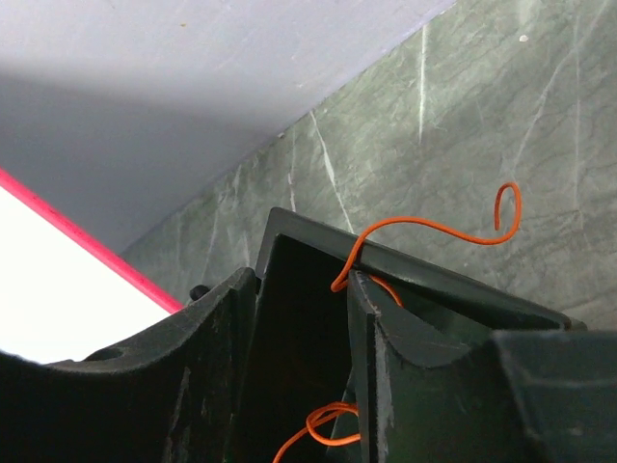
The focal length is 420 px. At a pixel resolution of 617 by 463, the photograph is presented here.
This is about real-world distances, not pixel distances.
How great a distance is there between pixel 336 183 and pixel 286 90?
71 mm

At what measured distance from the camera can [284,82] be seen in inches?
10.49

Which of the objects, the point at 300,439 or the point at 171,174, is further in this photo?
the point at 171,174

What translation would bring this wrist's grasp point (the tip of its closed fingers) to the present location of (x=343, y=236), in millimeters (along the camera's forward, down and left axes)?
(5, -16, -16)

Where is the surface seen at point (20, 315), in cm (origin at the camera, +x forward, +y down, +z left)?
(25.4, 5.1, 17.4)

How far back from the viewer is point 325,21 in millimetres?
225

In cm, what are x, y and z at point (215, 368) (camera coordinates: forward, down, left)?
(9.1, 3.0, 2.0)

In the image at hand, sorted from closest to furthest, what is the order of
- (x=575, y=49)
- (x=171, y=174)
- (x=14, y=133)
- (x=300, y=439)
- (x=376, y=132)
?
(x=575, y=49) → (x=300, y=439) → (x=376, y=132) → (x=14, y=133) → (x=171, y=174)

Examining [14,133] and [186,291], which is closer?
[14,133]

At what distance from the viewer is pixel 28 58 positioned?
227mm

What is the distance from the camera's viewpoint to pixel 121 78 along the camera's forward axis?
24.9cm

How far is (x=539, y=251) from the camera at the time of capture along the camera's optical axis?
17.4cm

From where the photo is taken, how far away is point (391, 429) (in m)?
0.062

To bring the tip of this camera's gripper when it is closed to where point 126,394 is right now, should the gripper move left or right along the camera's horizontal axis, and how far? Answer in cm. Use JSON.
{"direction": "left", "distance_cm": 1.9}

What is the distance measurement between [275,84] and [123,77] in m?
0.091

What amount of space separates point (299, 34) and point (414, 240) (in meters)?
0.131

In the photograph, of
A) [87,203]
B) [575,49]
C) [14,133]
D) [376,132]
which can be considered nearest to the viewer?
[575,49]

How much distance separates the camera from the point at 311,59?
25.1cm

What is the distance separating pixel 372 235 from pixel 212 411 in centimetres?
16.4

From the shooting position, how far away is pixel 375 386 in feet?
0.252

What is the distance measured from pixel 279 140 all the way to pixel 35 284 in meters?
0.180

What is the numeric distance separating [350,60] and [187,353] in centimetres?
22.1

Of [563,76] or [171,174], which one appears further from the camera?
[171,174]

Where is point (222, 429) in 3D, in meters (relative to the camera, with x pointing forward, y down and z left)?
(0.097, 0.046, 0.020)

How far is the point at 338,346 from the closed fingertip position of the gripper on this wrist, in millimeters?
82

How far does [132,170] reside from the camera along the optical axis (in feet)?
1.121

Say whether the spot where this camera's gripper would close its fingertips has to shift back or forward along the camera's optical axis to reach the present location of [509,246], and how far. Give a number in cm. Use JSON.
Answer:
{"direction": "forward", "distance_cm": 3.4}
